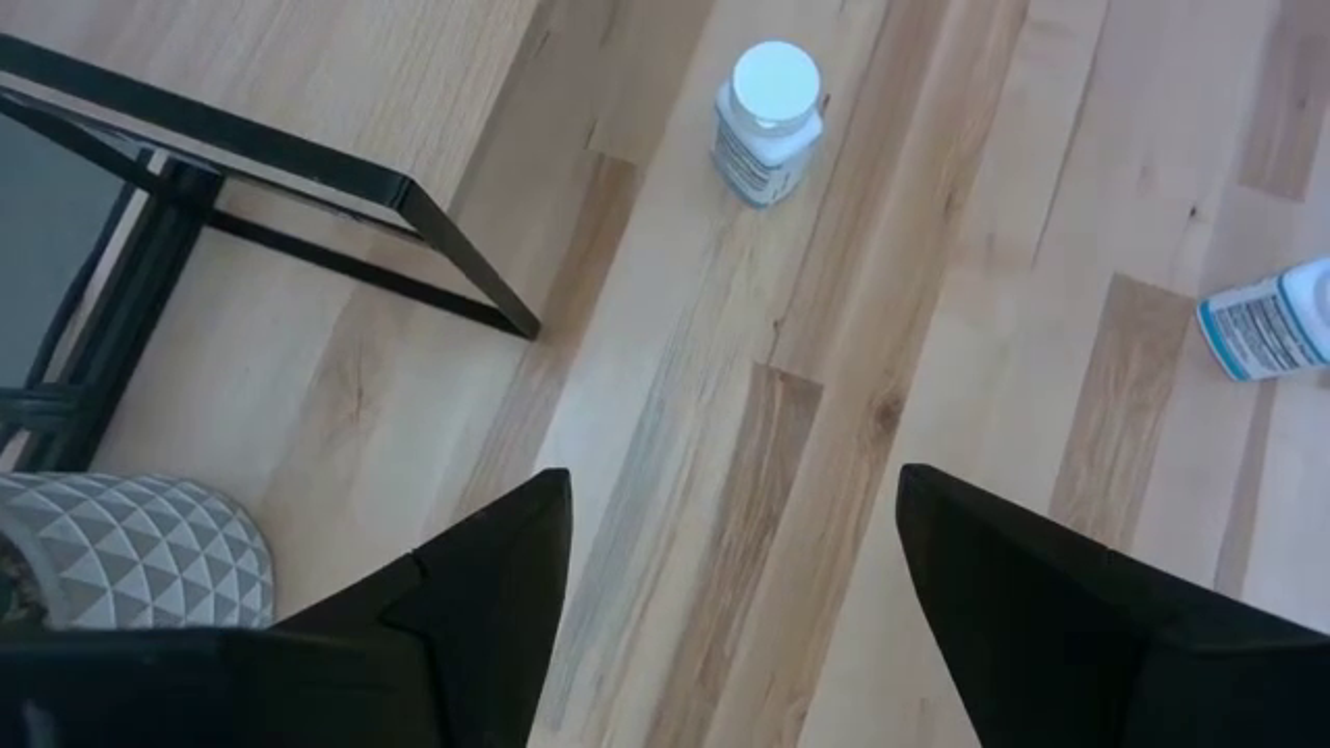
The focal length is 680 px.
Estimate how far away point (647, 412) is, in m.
0.36
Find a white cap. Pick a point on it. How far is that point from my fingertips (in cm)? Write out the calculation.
Where the fingertips would meet: at (734, 499), depth ≈ 11.0 cm
White cap: at (774, 82), depth ≈ 29.9 cm
Forward = object depth - fingertip depth = 29.9 - 11.0 = 18.9 cm
Right of the fingertips ≈ 3.6 cm
Down from the fingertips ≈ -15.3 cm
Total distance = √(forward² + right² + down²) = √(18.9² + 3.6² + (-15.3)²) = 24.6 cm
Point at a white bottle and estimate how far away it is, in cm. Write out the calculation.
Pixel: (769, 134)
Opposite edges: (720, 124), (821, 124)
Apparent size = 821 - 720 = 101 px
Actual size ≈ 4.8 cm
Depth = focal length × actual size / apparent size = 680 × 4.8 / 101 = 32.3 cm
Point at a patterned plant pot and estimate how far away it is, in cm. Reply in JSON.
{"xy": [140, 547], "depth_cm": 26.7}
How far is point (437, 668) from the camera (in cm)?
6.0
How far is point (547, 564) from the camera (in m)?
0.09
